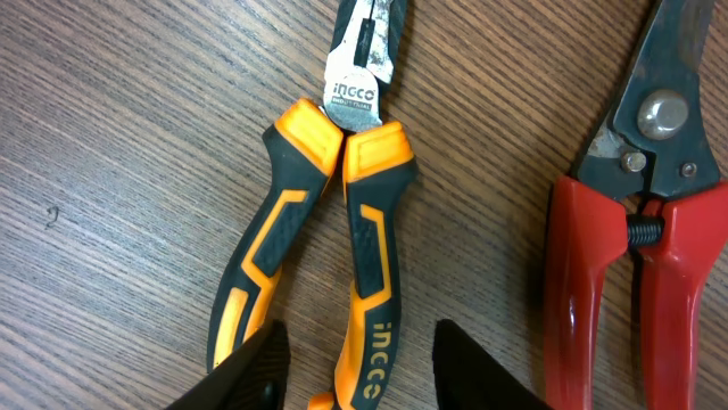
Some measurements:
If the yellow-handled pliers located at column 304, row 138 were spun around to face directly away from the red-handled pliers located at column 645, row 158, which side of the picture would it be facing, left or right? left
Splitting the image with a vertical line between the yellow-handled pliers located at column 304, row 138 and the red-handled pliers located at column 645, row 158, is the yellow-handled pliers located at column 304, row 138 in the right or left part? left
